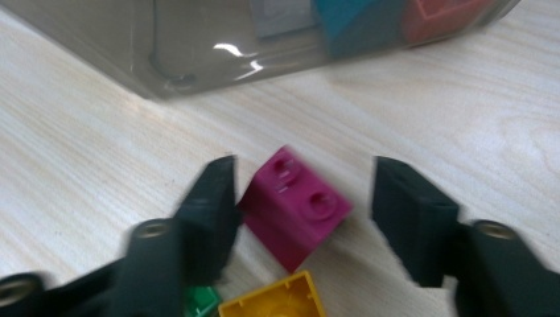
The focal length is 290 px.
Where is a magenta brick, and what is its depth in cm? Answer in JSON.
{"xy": [295, 209], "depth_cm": 9.0}
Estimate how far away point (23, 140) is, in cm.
15.3
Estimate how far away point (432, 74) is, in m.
0.134
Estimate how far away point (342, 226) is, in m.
0.118
